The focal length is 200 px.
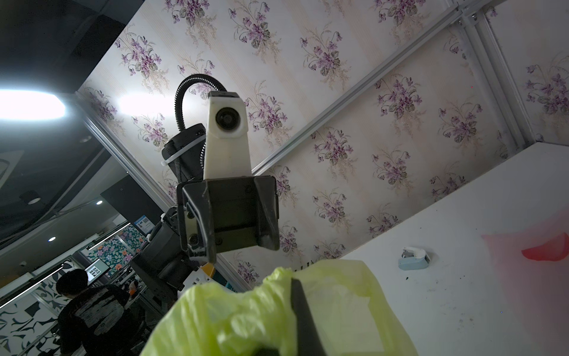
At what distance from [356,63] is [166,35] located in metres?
0.56

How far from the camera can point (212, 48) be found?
58.6cm

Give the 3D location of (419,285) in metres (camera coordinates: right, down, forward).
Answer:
(0.292, 0.223, 0.440)

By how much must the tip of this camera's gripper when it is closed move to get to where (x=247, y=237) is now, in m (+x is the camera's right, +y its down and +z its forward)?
(-0.039, 0.006, 0.103)

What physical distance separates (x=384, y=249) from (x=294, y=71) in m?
0.55

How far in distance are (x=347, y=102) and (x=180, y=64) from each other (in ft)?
1.68

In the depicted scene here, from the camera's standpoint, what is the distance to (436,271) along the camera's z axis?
1.439 ft

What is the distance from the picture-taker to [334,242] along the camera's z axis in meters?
0.74

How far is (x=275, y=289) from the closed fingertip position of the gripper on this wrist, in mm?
20

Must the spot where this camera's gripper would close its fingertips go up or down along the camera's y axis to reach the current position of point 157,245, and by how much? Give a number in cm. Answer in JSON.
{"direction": "down", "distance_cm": 7.2}

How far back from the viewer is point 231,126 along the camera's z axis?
0.622ft

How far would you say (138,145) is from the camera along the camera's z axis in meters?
0.70

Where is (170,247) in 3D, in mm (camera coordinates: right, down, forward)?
(-220, 126, 378)

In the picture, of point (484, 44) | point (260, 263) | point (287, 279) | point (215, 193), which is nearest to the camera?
point (287, 279)

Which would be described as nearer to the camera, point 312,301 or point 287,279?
point 287,279

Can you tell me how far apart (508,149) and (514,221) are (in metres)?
0.30

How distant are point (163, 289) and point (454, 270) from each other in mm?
596

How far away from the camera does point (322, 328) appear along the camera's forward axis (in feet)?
0.34

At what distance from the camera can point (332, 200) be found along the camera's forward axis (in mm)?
693

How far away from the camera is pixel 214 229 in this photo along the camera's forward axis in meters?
0.18

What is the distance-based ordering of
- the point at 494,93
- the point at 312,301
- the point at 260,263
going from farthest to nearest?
the point at 260,263 > the point at 494,93 > the point at 312,301

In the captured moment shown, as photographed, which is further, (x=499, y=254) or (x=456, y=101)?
(x=456, y=101)

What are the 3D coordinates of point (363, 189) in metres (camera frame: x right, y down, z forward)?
(0.260, 0.040, 0.672)

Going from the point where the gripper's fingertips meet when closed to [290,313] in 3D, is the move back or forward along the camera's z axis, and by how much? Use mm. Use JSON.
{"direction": "back", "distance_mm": 24}

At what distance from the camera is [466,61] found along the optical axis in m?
0.54

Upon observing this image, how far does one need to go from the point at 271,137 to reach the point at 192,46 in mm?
337

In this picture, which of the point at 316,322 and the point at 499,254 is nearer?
the point at 316,322
